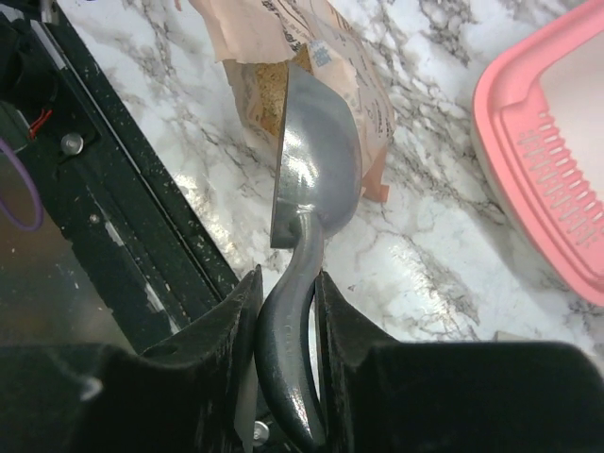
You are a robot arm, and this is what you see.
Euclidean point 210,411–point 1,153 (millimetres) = 585
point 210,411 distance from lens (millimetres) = 65
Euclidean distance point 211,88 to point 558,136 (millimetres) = 391
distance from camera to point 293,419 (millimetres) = 92
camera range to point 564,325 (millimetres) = 424
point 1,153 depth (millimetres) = 485
